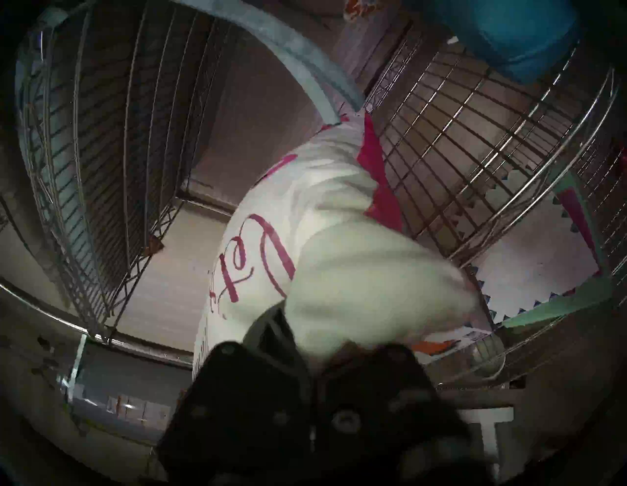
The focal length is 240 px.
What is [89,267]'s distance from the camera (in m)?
0.282

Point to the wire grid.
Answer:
(475, 136)

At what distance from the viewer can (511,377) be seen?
68.1 cm

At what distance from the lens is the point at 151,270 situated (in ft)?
3.416

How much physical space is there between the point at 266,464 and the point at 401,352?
0.162ft

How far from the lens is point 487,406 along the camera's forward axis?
822 mm

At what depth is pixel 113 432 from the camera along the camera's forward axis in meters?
1.300

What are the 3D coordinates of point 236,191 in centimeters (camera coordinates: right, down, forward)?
(-26.0, -16.0, 83.2)

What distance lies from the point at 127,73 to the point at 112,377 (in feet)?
7.013

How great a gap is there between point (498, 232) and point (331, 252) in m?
0.189

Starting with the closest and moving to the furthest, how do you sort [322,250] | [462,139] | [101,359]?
[322,250] < [462,139] < [101,359]

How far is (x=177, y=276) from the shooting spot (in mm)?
1068

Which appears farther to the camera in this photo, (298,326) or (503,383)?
(503,383)

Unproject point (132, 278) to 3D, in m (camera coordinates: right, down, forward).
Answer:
(-0.374, 0.089, 0.459)

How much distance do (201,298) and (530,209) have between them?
133.5cm

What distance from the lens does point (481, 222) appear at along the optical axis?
521 millimetres

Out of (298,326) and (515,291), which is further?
(515,291)

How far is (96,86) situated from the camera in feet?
0.571
